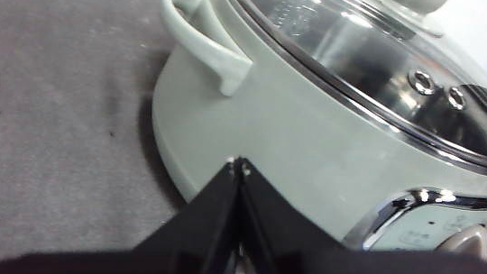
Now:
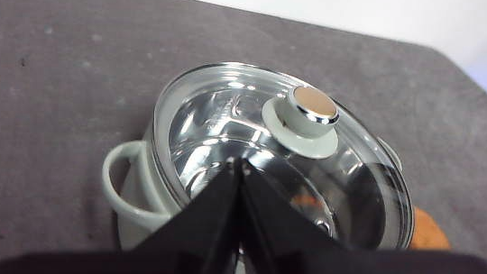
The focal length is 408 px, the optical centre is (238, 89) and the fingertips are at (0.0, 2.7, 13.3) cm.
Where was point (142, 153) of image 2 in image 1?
[208, 3]
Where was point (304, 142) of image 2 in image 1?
[410, 14]
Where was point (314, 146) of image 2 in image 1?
[420, 21]
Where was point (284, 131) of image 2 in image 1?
out of view
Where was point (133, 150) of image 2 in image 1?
[192, 1]
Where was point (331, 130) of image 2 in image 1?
[444, 3]
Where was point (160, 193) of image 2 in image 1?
[238, 37]
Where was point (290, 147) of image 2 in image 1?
[395, 17]
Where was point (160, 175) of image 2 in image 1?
[240, 16]
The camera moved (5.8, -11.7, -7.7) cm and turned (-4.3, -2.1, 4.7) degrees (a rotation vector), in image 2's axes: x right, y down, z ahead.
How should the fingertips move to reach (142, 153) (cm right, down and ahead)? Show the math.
Match in image 1: (208, 3)
Lens distortion: small
Without the rotation = (208, 3) rotated by (4.3, 2.1, -4.7) degrees = (214, -27)
Disparity in y = -27 - 153 = -180 px
Pixels from centre = -27 - 89 = -116 px
Depth = (focal length · move down - pixels from centre · move ahead) / disparity = (408 · (-11.7) - (-116) · (-7.7)) / (-180) = (-4773.6 - 893.2) / (-180) = -5666.8 / (-180) = 31.5 cm
Right of the camera = (x - centre x) · depth / focal length = (142 - 238) · 31.5 / 408 = -7.4 cm
Down from the camera = (y - centre y) · depth / focal length = (153 - 89) · 31.5 / 408 = 4.9 cm
From the fingertips = (right, down, depth) - fingertips = (-7.4, 4.9, 31.5) - (0.0, 2.7, 13.3) = (-7.4, 2.2, 18.2) cm
If I closed now, would that point be between the fingertips? no
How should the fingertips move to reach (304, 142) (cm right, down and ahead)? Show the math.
Match in image 1: (410, 14)
Lens distortion: small
Without the rotation = (410, 14) rotated by (4.3, 2.1, -4.7) degrees = (423, -35)
Disparity in y = -35 - 142 = -177 px
Pixels from centre = -35 - 89 = -124 px
Depth = (focal length · move down - pixels from centre · move ahead) / disparity = (408 · (-11.7) - (-124) · (-7.7)) / (-177) = (-4773.6 - 954.8) / (-177) = -5728.4 / (-177) = 32.4 cm
Right of the camera = (x - centre x) · depth / focal length = (304 - 238) · 32.4 / 408 = 5.2 cm
Down from the camera = (y - centre y) · depth / focal length = (142 - 89) · 32.4 / 408 = 4.2 cm
From the fingertips = (right, down, depth) - fingertips = (5.2, 4.2, 32.4) - (0.0, 2.7, 13.3) = (5.2, 1.5, 19.1) cm
If I closed now, would that point be between the fingertips? no
